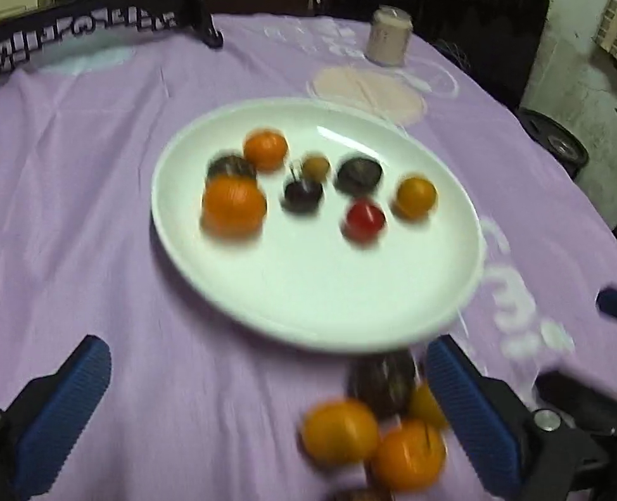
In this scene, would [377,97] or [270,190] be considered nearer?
[270,190]

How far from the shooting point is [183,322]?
229mm

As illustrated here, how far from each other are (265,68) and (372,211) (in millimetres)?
310

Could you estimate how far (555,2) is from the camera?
118.5 cm

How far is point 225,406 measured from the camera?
7.90 inches

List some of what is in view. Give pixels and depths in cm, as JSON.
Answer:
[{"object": "plate", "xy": [317, 306], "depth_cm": 25.2}, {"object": "tomato", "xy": [363, 219], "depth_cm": 28.3}]

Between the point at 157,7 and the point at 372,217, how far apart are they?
468 mm

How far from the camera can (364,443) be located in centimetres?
17.8

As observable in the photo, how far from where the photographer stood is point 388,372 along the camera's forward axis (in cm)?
20.5

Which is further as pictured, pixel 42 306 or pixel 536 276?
pixel 536 276

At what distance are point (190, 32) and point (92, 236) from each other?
45.4 cm

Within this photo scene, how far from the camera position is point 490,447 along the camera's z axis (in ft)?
0.243

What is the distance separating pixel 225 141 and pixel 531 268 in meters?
0.303

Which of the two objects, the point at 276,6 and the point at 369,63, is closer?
the point at 369,63

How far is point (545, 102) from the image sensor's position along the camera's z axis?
4.693ft

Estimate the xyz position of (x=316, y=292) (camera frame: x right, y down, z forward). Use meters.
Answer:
(0.005, 0.028, 0.260)

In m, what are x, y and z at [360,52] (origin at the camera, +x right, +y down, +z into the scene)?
(0.094, -0.327, 0.588)

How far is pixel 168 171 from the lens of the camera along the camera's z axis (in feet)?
0.885
